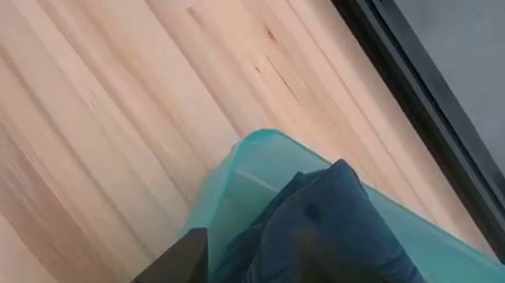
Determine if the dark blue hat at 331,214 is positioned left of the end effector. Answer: No.
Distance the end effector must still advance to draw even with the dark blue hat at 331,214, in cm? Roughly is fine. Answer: 7 centimetres.
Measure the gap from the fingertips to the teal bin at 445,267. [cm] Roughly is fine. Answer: 23 centimetres.
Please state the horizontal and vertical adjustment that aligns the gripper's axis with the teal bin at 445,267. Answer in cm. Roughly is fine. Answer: 15 centimetres right; 10 centimetres down.
